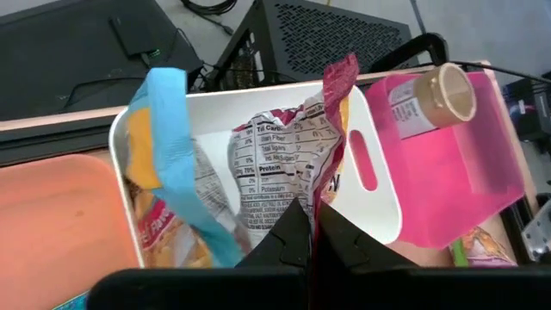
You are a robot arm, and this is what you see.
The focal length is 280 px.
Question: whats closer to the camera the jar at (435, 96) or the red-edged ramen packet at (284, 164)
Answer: the red-edged ramen packet

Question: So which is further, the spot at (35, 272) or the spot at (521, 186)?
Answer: the spot at (521, 186)

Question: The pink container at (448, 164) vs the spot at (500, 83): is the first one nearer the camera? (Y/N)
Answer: Y

